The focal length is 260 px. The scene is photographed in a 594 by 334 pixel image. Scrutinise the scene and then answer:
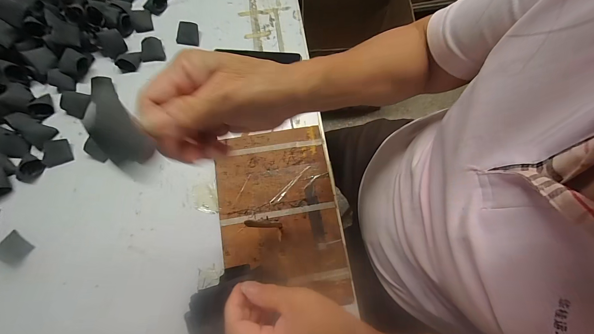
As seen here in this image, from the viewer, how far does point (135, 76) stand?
1.566 feet

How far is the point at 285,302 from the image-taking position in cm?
21.7

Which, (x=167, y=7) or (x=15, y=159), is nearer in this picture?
(x=15, y=159)

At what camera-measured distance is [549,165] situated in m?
0.182

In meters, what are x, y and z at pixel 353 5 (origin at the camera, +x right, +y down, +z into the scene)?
(0.208, -0.597, 0.956)

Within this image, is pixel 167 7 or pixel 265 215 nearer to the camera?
pixel 265 215

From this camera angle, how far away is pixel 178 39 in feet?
1.602

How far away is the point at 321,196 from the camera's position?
40.4 cm

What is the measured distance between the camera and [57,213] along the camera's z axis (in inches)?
16.26

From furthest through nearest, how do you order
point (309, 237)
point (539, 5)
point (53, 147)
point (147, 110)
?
point (53, 147), point (309, 237), point (539, 5), point (147, 110)

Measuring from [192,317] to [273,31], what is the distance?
0.500 meters

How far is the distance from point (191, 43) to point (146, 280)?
41.5 cm

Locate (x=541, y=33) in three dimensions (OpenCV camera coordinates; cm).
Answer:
(16.8, -9.1, 17.8)

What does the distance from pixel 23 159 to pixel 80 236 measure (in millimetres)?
171

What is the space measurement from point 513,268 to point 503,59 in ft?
0.525

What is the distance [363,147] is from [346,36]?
2.338 ft

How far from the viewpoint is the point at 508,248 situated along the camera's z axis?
0.203 meters

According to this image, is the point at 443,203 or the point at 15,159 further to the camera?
the point at 15,159

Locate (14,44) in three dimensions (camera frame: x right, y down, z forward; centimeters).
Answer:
(-47.8, -20.8, 43.9)

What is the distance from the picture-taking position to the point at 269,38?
19.45 inches

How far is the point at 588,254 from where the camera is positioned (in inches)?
6.52

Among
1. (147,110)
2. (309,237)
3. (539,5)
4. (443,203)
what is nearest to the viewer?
(147,110)

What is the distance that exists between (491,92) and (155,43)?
523 mm
